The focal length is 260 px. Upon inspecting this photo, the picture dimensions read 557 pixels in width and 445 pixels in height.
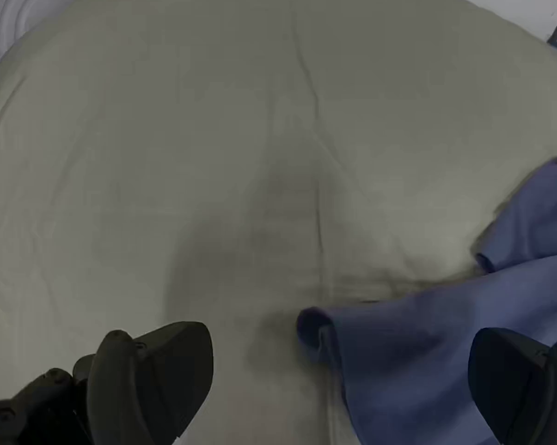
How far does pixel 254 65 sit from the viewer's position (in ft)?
0.67

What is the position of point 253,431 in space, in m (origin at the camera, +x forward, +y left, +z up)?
(0.102, 0.019, -0.101)

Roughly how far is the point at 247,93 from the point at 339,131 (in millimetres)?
78

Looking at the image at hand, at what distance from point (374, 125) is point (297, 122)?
5.7cm

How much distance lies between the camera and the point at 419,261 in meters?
0.13

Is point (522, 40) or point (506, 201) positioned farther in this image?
point (522, 40)

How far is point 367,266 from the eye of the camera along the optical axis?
0.13 meters

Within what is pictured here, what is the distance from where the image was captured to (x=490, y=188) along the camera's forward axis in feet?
0.49

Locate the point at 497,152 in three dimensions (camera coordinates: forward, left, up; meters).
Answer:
(0.165, -0.185, 0.061)

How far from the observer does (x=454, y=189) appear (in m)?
0.15

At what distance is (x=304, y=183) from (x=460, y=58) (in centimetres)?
29.7

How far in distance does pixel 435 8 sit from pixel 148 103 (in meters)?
0.54

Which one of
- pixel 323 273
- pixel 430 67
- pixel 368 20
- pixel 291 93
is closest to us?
pixel 323 273

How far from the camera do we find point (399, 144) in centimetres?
16.5

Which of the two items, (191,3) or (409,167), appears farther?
(191,3)

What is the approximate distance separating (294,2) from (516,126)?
330 millimetres

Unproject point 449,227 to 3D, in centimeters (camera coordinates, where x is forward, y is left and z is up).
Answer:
(13.9, -10.5, -0.4)

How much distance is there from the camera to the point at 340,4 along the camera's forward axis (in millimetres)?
285

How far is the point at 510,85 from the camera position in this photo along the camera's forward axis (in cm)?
22.1

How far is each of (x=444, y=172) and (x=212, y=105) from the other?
6.99 inches

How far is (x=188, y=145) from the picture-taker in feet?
0.55

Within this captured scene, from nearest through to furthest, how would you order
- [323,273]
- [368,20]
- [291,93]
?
[323,273] < [291,93] < [368,20]

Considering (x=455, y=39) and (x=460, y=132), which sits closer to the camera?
(x=460, y=132)
